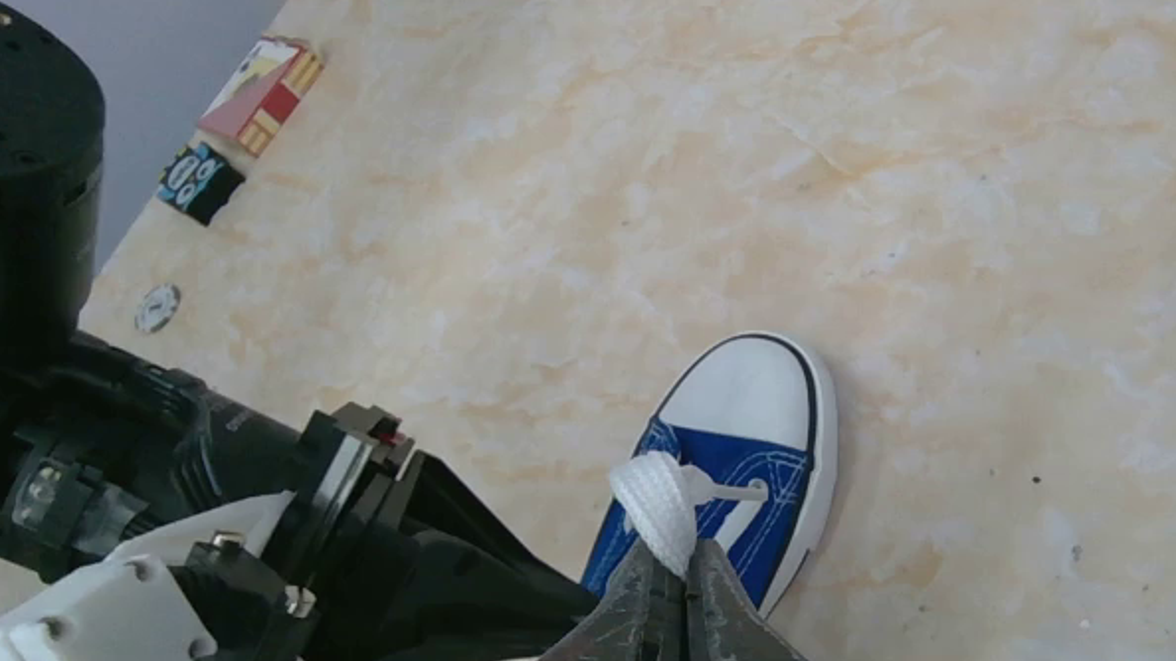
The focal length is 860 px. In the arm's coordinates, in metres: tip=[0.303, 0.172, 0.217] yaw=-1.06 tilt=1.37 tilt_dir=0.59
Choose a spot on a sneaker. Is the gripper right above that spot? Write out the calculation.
Sneaker: at (743, 424)
Where the gripper would land: (682, 557)
Offset right in the picture ≈ -0.039 m (measured in the arm's xy plane; from this camera angle, the point appears right of the landing spot)
Offset up in the picture ≈ 0.114 m
Picture right, in the arm's axes = (cos(yaw), sin(yaw)) = (cos(-1.06), sin(-1.06)) = (0.489, -0.872)
Picture up, in the arm's axes = (-sin(yaw), cos(yaw)) = (0.872, 0.489)
Move = offset right × picture right + offset up × picture up = -0.039 × (0.489, -0.872) + 0.114 × (0.872, 0.489) = (0.080, 0.090) m
Target = tip + move = (0.303, 0.172) + (0.080, 0.090) = (0.383, 0.262) m
Length of the move = √(0.080² + 0.090²) = 0.120 m
Lined up (within 0.02 m)? 0.120 ≥ 0.02, so no
